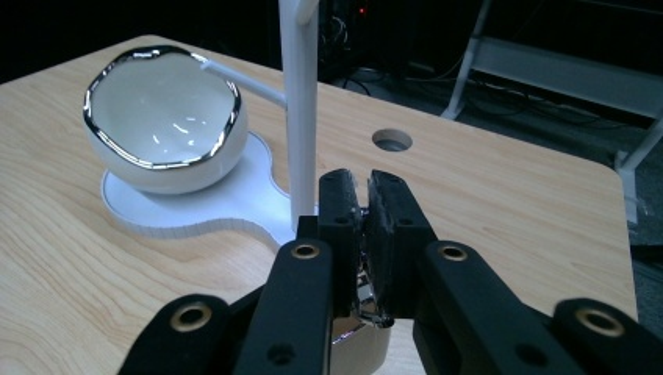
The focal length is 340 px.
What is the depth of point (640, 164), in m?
1.409
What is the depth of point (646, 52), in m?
1.295
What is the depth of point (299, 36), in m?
0.174
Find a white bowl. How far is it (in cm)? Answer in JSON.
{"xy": [164, 113], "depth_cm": 33.7}
